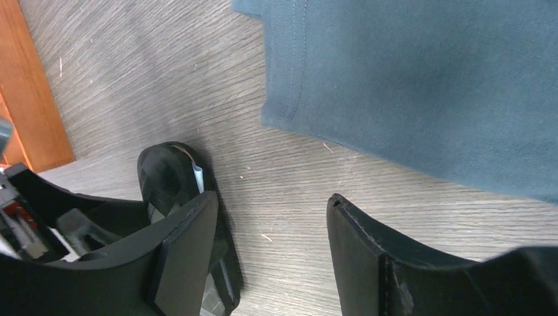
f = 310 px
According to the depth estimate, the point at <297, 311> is 0.248 m from the camera.
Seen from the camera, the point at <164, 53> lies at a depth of 0.237 m.
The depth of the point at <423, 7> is 0.127 m.
